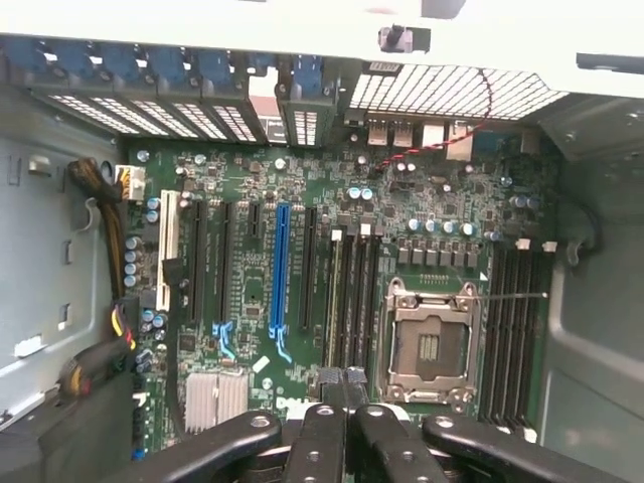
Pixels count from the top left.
- Using depth, how far is the CPU socket at (x=430, y=346) from pixel (x=42, y=100)? Answer in a sentence.
- In the real scene, the CPU socket at (x=430, y=346) and pixel (x=42, y=100) are separated by 29.1 cm, point to point.
- Pixel (x=632, y=104) — depth? Answer in a sentence.
- Along the camera's viewing axis, pixel (x=632, y=104) is 18.4 cm out.
- How much distance separates the camera from pixel (x=482, y=208)? Answer in a sentence.
- From the look of it, pixel (x=482, y=208) is 30.1 cm from the camera.
- the CPU socket at (x=430, y=346) further than 15 cm from cam
- yes
